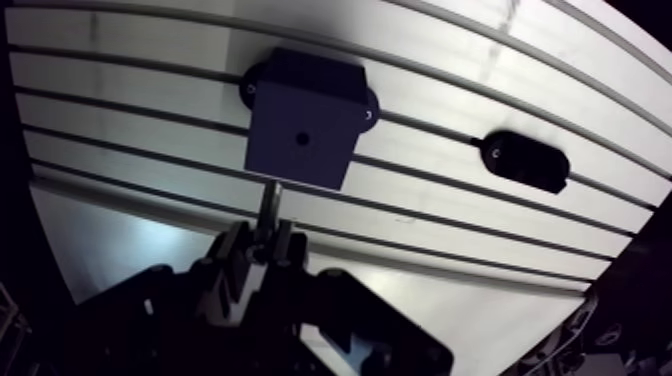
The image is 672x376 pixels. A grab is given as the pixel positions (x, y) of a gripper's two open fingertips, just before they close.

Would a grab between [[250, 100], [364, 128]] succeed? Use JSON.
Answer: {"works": true}

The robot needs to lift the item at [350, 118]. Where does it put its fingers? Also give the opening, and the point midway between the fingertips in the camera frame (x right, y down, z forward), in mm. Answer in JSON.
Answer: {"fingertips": [[248, 105], [364, 131]], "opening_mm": 90, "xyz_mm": [-19, -60, 284]}

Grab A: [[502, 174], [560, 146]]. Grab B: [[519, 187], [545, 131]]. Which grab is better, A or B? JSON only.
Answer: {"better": "B", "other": "slips"}

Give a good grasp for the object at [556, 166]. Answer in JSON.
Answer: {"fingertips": [[518, 188], [541, 128]]}

